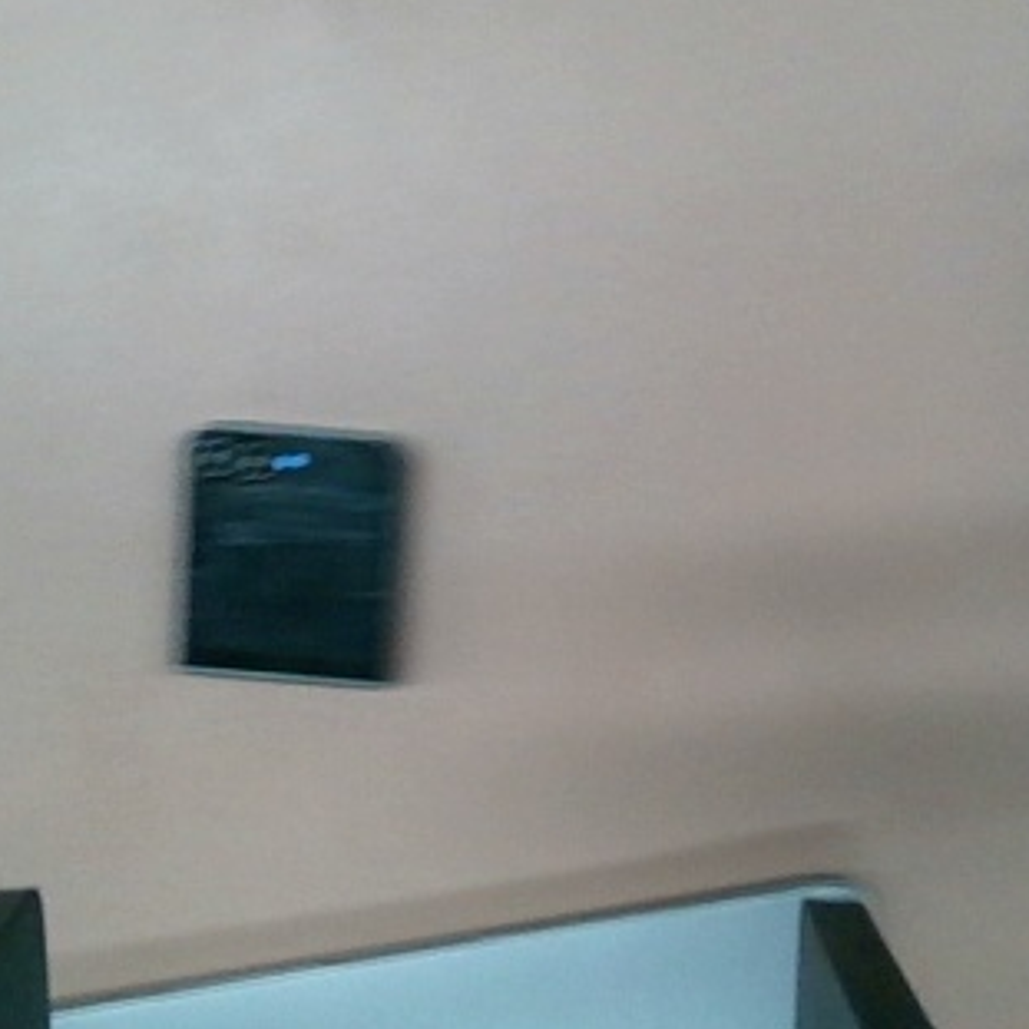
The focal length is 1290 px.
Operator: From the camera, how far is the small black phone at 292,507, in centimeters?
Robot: ~42.7 centimeters.
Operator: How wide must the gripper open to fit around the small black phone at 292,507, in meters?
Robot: ~0.071 meters.
